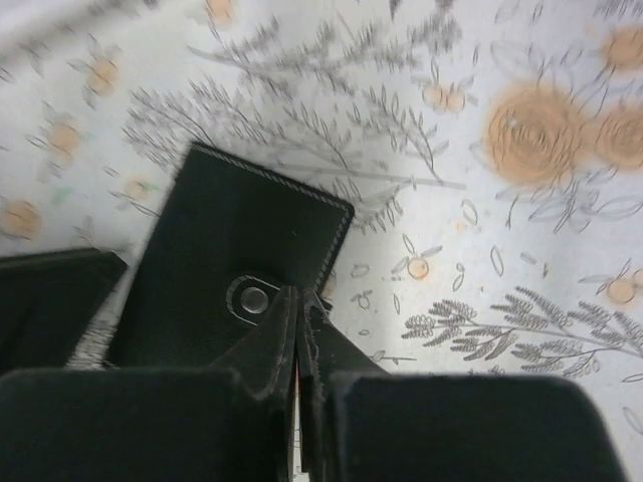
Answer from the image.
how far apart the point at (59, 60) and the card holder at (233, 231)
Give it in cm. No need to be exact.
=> 11 cm
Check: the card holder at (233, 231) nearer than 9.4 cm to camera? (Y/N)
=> N
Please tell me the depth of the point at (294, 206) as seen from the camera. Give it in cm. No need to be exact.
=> 19 cm
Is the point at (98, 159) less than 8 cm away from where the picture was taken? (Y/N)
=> N
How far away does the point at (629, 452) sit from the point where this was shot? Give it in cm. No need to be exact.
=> 19 cm
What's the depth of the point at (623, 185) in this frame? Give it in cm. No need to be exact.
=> 19 cm
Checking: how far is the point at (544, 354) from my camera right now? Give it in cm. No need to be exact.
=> 19 cm
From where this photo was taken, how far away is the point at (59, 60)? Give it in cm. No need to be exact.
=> 19 cm
